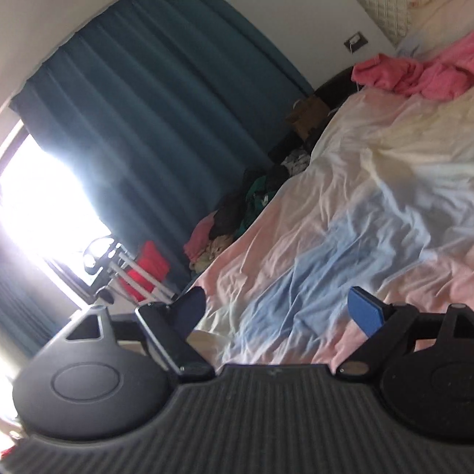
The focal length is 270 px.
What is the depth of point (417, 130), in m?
0.550
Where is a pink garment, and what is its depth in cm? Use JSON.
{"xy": [197, 242], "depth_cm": 156.3}
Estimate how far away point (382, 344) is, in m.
0.067
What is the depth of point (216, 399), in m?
0.046
